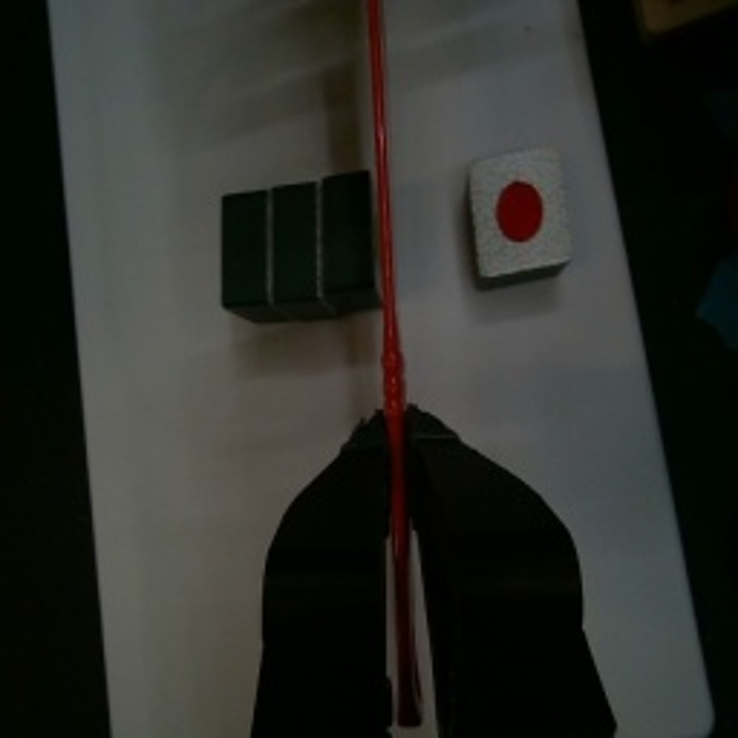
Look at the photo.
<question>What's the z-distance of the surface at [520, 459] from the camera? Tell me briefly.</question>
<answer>Around 17.9 centimeters.</answer>
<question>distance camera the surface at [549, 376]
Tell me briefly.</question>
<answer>17.9 centimeters, roughly.</answer>
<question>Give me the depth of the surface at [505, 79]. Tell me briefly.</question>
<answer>18.8 centimeters, roughly.</answer>
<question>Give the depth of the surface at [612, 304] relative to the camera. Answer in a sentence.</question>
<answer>The surface at [612, 304] sits about 17.7 centimeters away.</answer>
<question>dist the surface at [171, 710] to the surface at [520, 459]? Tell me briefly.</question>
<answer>Approximately 17.2 centimeters.</answer>
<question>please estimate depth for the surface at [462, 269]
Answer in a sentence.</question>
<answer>Its depth is about 18.7 centimeters.</answer>
